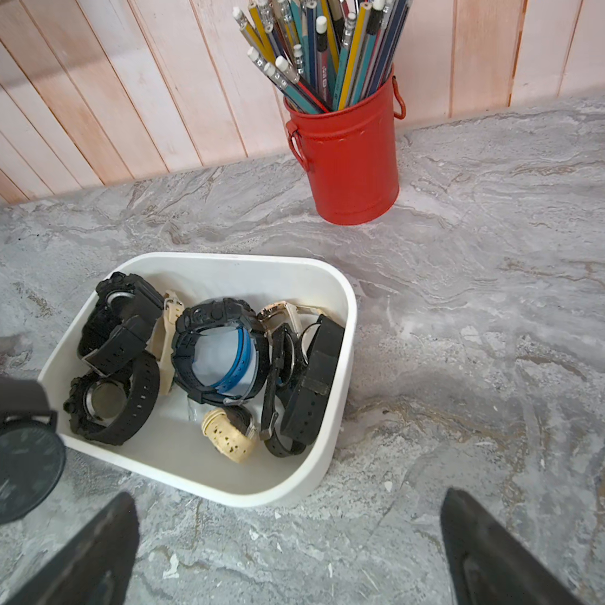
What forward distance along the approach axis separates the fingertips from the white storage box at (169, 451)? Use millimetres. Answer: 153 millimetres
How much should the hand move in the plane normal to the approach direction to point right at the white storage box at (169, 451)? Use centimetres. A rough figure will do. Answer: left by 10 centimetres, then down by 14 centimetres
